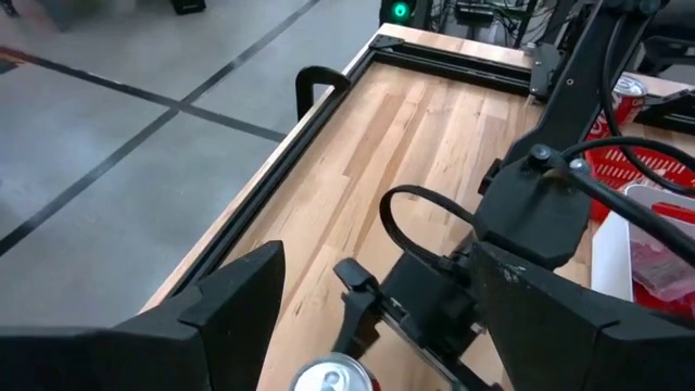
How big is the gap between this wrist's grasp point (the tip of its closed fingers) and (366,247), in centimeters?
32.3

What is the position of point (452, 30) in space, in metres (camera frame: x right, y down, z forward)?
(0.749, -1.222, 2.548)

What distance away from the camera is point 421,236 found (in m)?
0.443

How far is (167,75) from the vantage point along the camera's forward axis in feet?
7.574

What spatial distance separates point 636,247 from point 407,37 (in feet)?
2.014

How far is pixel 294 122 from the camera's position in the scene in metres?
2.003

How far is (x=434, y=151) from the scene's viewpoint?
21.60 inches

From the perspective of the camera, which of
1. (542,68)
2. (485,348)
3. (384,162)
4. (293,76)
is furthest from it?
(293,76)

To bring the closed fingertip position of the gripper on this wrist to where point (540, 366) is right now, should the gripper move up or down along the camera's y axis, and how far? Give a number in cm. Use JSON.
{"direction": "down", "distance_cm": 1.7}

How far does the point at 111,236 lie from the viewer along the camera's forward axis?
4.769ft

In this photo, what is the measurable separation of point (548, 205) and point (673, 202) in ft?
1.000

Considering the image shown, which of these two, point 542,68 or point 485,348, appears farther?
point 542,68

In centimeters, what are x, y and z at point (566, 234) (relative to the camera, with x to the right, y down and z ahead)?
(12.8, 2.1, 20.5)

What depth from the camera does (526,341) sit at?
79mm

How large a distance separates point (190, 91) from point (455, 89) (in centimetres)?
199.3

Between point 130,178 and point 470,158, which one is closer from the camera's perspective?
point 470,158

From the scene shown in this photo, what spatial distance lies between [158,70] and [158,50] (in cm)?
29.3

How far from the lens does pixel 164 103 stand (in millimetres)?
2093

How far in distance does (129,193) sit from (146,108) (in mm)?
709

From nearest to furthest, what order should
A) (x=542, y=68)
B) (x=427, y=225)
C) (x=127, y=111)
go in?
1. (x=427, y=225)
2. (x=542, y=68)
3. (x=127, y=111)

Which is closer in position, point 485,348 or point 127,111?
point 485,348

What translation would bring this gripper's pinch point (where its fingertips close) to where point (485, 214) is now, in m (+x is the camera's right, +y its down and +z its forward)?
(0.075, -0.009, 0.110)

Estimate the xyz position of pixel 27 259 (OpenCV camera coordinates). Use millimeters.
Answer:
(-1270, 239, 1372)

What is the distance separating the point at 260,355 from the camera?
8.5 centimetres

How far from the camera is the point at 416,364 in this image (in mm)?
343

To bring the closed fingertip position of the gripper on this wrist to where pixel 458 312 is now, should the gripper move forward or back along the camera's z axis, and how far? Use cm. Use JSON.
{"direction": "forward", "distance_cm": 11.1}

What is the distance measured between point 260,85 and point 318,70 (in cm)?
179.9
